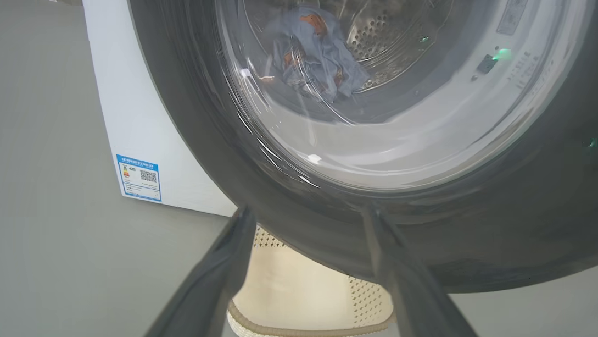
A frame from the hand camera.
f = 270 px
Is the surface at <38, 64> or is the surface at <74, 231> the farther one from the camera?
I'd go with the surface at <38, 64>.

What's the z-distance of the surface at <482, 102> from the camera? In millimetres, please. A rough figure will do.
About 358 mm.

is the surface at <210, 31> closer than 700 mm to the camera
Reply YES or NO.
YES

